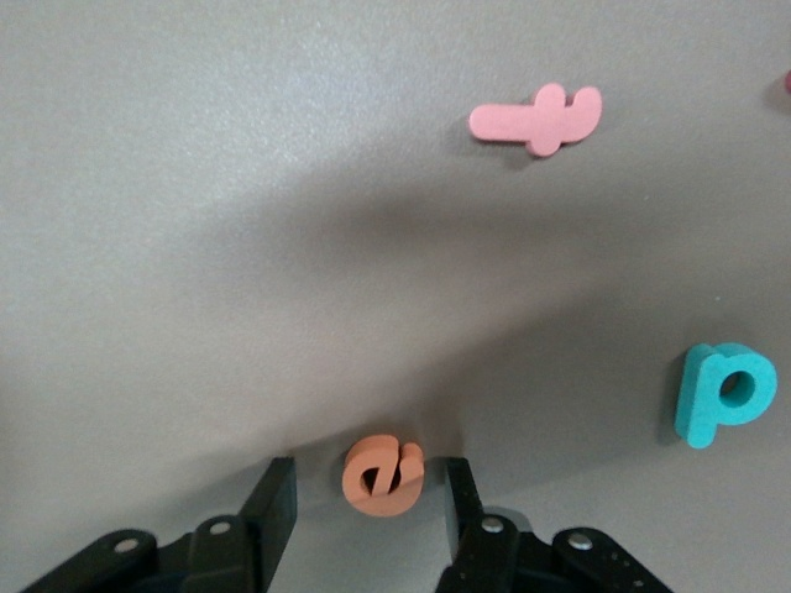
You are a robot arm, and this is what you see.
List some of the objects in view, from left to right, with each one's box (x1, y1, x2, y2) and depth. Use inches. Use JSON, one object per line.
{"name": "orange foam letter", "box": [342, 435, 424, 516], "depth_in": 5.9}
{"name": "pink foam letter", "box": [468, 83, 603, 157], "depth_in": 4.8}
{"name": "teal letter p", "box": [675, 343, 777, 448], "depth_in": 5.9}

